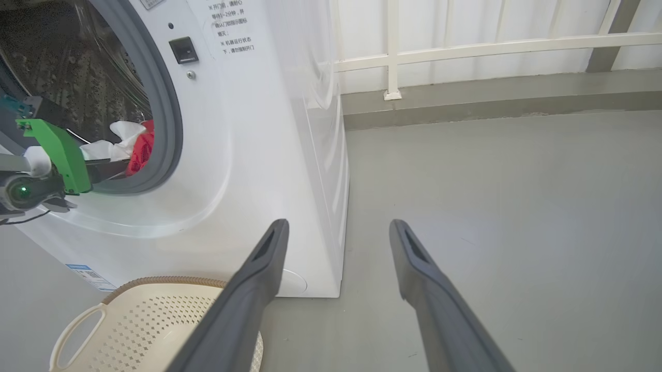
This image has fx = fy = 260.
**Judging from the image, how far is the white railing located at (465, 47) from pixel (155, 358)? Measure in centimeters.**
I get 118.3 cm.

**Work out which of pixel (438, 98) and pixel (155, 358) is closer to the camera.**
Pixel (155, 358), I think.

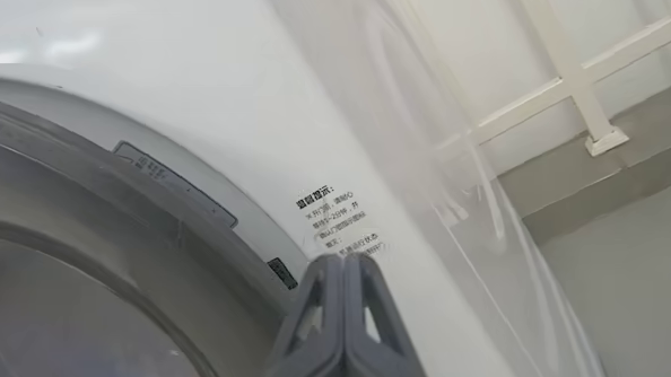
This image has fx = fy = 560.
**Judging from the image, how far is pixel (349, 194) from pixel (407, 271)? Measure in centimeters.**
I get 5.1 cm.

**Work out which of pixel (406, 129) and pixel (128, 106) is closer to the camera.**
Pixel (128, 106), I think.

